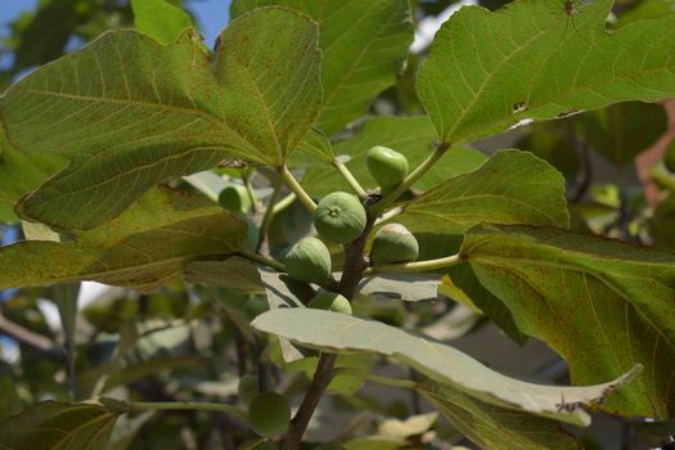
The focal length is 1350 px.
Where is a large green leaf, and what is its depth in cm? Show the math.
Pixel: (430, 360)
Endpoints: (257, 316), (594, 401)
Apparent span = √((594 - 257)² + (401 - 316)²) = 348 px
Physical span ≈ 17.3 cm
Depth = focal length × physical span / apparent span = 1350 × 17.3 / 348 = 67.1 cm
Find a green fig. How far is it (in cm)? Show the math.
Pixel: (340, 217)
Endpoints: (314, 220), (364, 215)
Apparent span = √((364 - 314)² + (220 - 215)²) = 50 px
Physical span ≈ 3.0 cm
Depth = focal length × physical span / apparent span = 1350 × 3.0 / 50 = 81.0 cm
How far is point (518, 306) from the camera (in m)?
0.87
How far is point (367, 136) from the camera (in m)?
0.98
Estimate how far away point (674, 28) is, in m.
0.78
